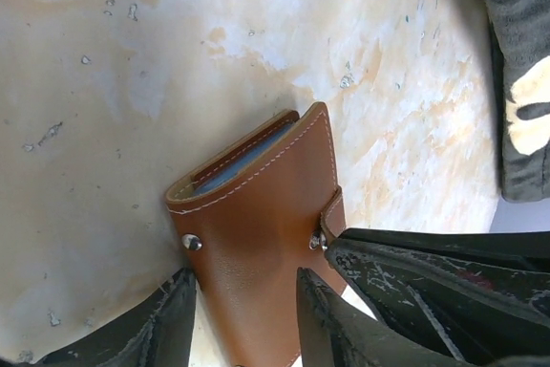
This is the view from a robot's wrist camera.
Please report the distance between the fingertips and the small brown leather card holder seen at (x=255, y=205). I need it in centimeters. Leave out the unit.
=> 2.7
